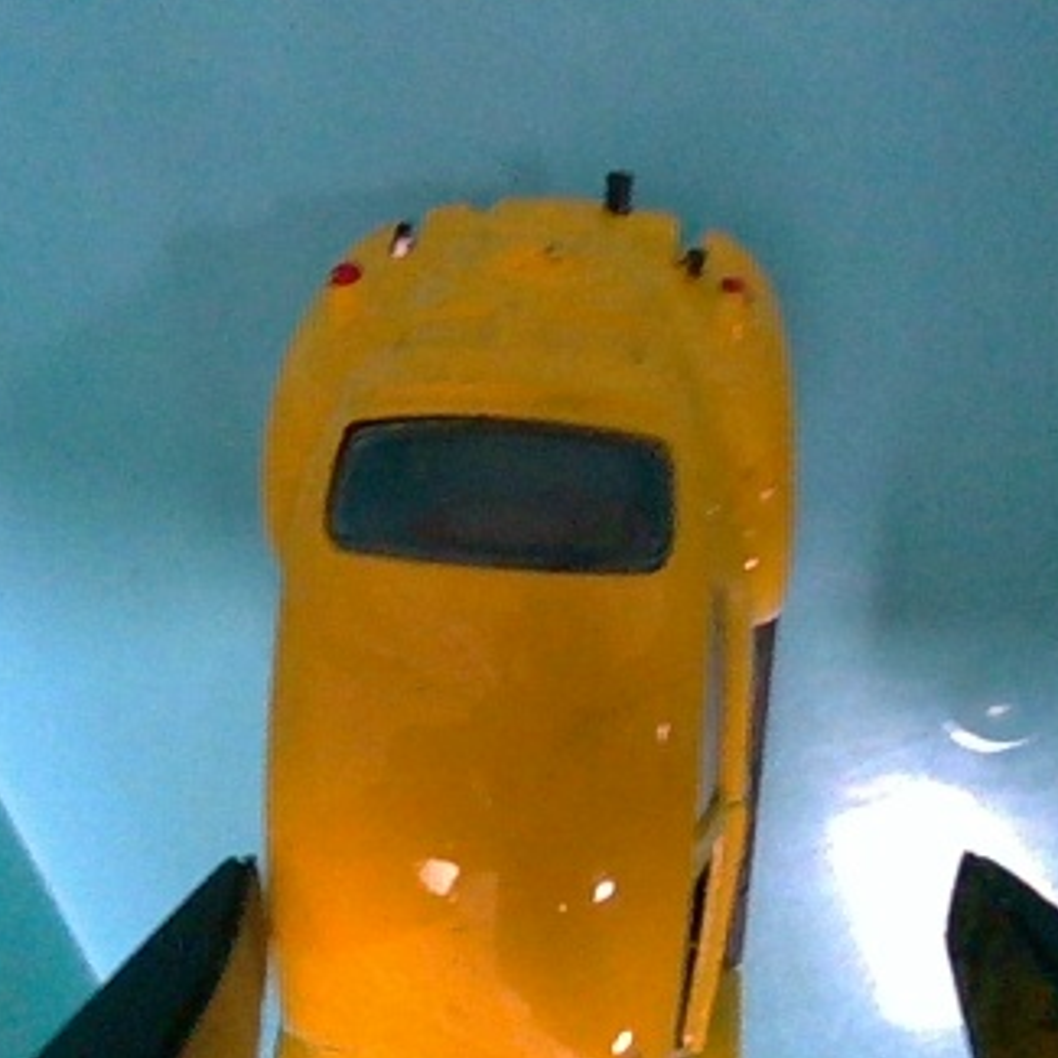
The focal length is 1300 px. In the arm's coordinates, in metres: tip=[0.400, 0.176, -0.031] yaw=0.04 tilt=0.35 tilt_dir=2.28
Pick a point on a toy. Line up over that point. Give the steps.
Toy: at (519, 776)
Going straight down, the gripper lands at: (581, 868)
Offset right in the image: about -0.004 m
Offset up in the image: about 0.010 m
Image right, in the arm's axes = (cos(yaw), sin(yaw)) = (cos(0.04), sin(0.04)) = (0.999, 0.040)
Image up, in the arm's axes = (-sin(yaw), cos(yaw)) = (-0.040, 0.999)
Move = offset right * image right + offset up * image up = -0.004 * (0.999, 0.040) + 0.010 * (-0.040, 0.999) = (-0.004, 0.010) m
New position = tip + move = (0.400, 0.176) + (-0.004, 0.010) = (0.396, 0.186) m
Length of the move = sqrt((-0.004)^2 + 0.010^2) = 0.011 m
Lined up before the move (within 0.02 m)? 0.011 < 0.02, so yes
